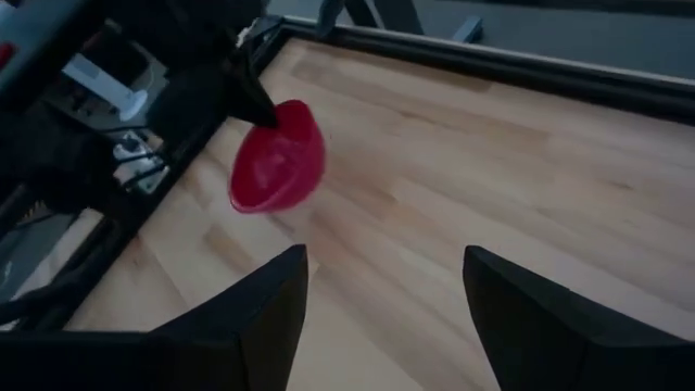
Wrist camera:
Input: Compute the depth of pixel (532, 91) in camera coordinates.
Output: Approx. 332 mm
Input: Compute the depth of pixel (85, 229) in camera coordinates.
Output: Approx. 576 mm
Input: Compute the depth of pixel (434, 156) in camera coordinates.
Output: Approx. 348 mm
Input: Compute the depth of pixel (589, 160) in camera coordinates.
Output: Approx. 282 mm
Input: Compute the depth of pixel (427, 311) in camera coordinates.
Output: Approx. 288 mm
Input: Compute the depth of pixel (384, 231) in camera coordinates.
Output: Approx. 337 mm
